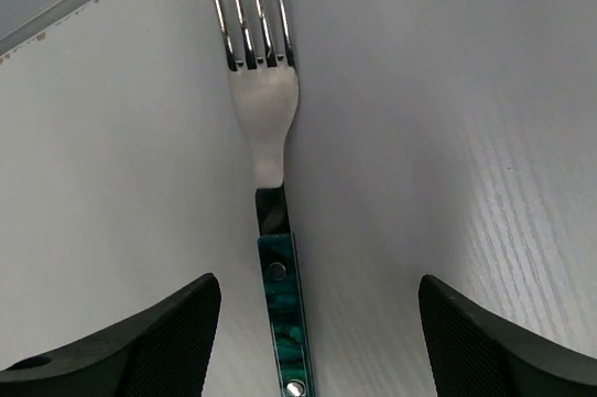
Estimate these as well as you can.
end effector approach distance the fork at column 273, row 240: 1.0 cm.
the fork at column 273, row 240 left-right offset from the fingertips: 1.5 cm left.
